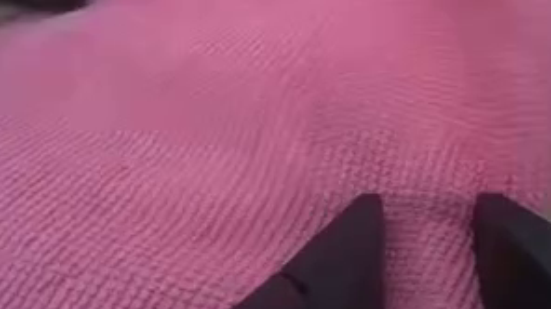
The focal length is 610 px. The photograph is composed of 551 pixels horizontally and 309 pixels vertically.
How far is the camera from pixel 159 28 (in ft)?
0.494

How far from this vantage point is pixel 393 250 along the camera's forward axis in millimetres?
105

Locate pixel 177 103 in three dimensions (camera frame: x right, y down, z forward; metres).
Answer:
(-0.020, -0.011, 0.135)

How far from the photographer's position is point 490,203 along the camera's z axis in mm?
97

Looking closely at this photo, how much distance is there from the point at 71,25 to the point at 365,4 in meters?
0.073

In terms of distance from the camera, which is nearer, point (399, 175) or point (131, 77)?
point (399, 175)

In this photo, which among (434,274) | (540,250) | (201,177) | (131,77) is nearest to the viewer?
(540,250)

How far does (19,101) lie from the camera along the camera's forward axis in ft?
0.469

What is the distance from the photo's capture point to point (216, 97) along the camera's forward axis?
0.134m

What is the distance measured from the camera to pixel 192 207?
118mm

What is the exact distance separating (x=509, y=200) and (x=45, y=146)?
0.094 meters

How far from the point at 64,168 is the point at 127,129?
1.4 centimetres

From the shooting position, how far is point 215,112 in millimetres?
132

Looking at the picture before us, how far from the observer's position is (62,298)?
112mm

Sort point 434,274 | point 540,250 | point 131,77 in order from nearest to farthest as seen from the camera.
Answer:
point 540,250 → point 434,274 → point 131,77

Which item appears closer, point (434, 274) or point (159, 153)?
point (434, 274)

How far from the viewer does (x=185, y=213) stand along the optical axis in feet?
0.386

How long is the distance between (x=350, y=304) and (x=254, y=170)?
0.188 ft

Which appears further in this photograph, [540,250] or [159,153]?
[159,153]

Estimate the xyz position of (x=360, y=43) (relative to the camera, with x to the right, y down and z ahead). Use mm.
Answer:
(19, -25, 136)

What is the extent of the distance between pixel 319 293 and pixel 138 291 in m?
0.050

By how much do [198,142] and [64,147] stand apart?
0.092 ft

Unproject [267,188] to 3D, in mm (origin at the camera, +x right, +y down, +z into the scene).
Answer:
(-1, 6, 118)
